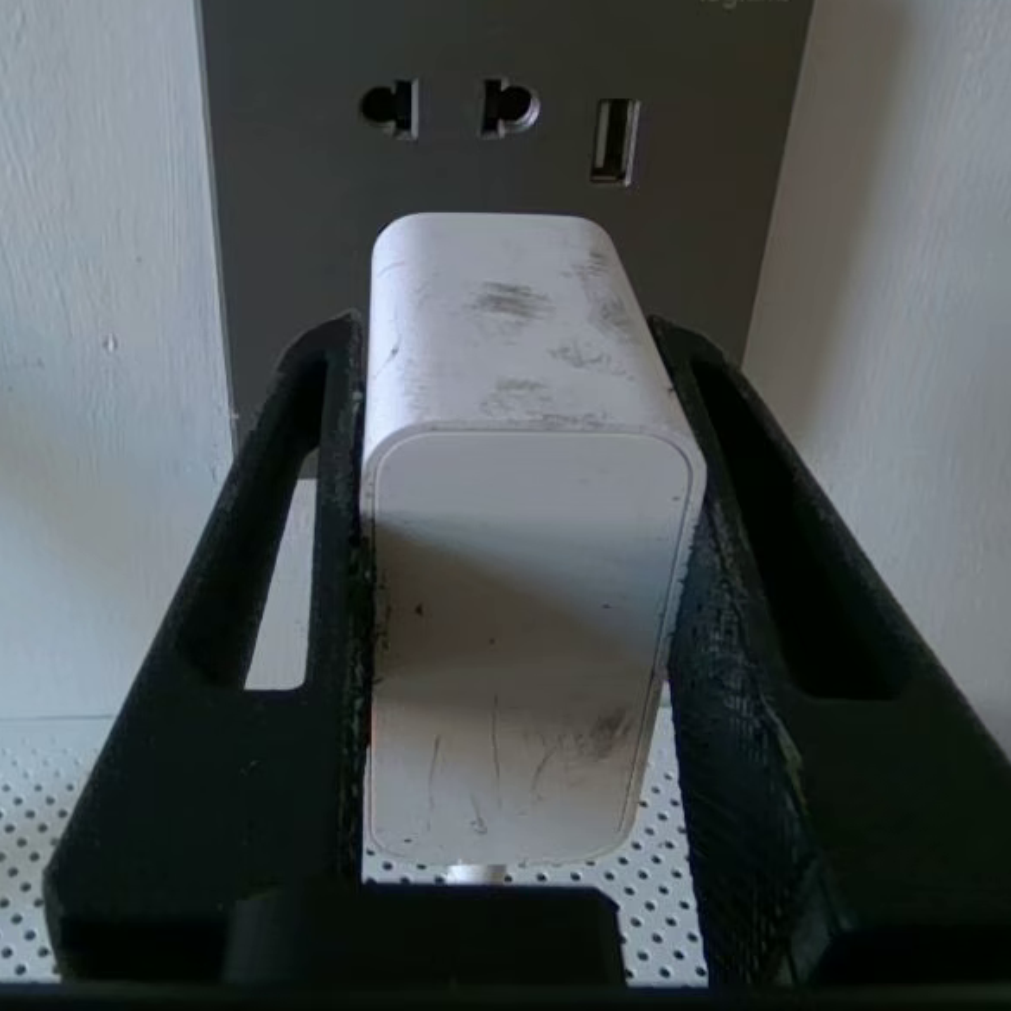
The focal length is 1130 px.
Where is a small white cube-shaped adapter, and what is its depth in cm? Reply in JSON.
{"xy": [531, 489], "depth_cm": 9.8}
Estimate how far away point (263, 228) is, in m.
0.180
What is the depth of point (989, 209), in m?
0.204
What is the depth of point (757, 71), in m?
0.173
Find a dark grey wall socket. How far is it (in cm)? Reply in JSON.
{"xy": [446, 75], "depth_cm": 17.0}
